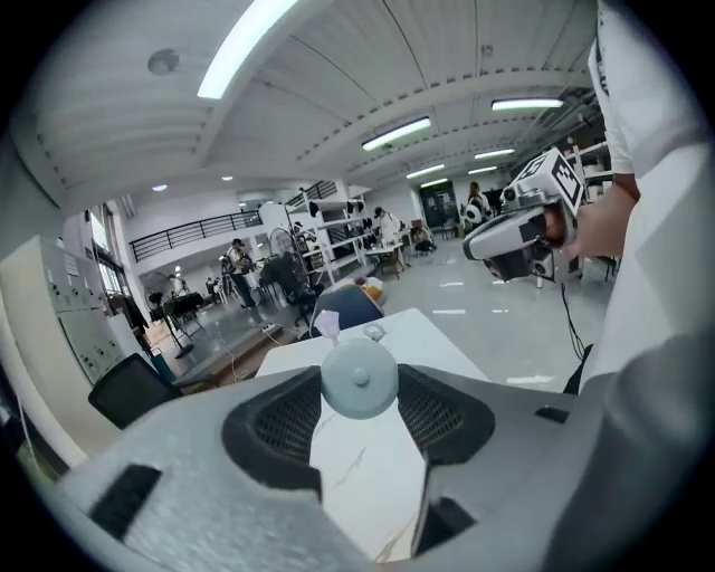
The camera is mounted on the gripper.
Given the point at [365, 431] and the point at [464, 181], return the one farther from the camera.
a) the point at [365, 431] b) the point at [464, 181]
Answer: b) the point at [464, 181]
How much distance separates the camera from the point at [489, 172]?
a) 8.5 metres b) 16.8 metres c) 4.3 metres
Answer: c) 4.3 metres
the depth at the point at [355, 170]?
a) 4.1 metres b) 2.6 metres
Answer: a) 4.1 metres
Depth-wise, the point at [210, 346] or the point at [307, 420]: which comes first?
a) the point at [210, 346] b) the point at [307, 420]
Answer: b) the point at [307, 420]
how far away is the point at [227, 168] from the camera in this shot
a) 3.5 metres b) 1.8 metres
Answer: b) 1.8 metres
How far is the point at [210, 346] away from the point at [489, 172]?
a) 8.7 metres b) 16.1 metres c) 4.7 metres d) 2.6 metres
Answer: a) 8.7 metres
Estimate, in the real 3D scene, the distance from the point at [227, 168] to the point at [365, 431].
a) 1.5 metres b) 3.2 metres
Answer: b) 3.2 metres
